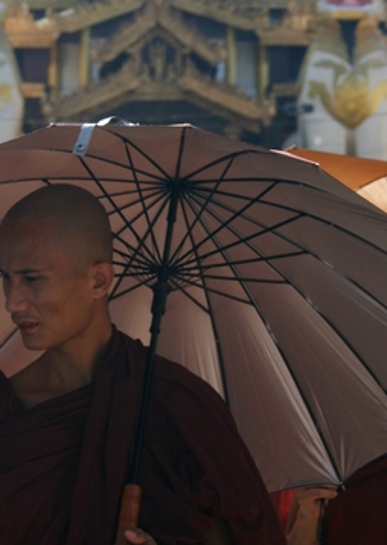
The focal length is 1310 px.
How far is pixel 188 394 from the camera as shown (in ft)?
7.83

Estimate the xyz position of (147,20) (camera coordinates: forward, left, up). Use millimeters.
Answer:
(28281, 1011, 5478)

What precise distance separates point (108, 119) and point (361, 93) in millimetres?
24536

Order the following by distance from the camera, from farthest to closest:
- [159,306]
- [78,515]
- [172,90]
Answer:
[172,90], [159,306], [78,515]

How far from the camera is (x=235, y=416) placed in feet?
9.47

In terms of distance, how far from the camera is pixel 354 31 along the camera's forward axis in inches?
1066

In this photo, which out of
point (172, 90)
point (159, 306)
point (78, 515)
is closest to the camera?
point (78, 515)

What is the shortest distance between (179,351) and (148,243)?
266 mm

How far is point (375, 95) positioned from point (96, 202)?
24534 mm

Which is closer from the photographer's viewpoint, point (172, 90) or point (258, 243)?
point (258, 243)

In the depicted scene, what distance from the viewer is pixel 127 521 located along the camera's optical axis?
2183 millimetres

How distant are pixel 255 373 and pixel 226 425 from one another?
522mm

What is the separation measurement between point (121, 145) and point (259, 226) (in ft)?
1.17

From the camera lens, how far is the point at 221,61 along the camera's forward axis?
29.6 m

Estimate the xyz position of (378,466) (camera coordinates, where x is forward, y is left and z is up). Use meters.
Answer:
(3.33, -0.47, -0.49)

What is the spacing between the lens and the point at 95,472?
2.24 meters

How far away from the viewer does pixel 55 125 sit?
2352 millimetres

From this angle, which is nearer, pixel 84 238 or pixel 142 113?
pixel 84 238

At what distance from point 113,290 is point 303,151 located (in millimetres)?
851

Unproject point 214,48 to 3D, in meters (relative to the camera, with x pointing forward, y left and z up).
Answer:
(28.82, -0.46, 4.96)

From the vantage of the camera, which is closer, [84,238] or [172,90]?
[84,238]

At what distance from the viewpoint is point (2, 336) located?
9.33 feet

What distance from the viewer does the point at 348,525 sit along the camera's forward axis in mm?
3331
